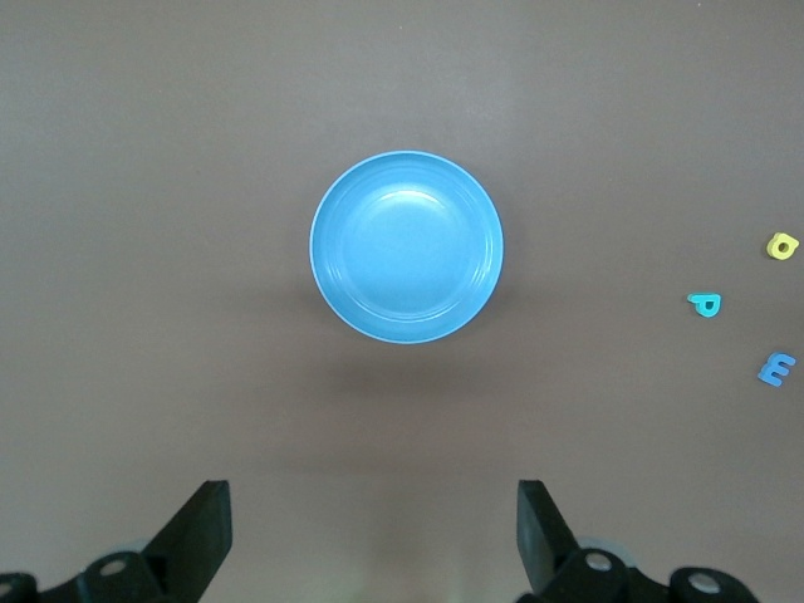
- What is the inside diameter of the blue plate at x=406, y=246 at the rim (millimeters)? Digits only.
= 186
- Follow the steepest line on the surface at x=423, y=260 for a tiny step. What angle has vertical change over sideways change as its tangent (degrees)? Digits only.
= 2
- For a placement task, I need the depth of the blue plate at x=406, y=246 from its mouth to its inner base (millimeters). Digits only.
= 19
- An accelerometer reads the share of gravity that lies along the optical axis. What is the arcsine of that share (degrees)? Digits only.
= 77
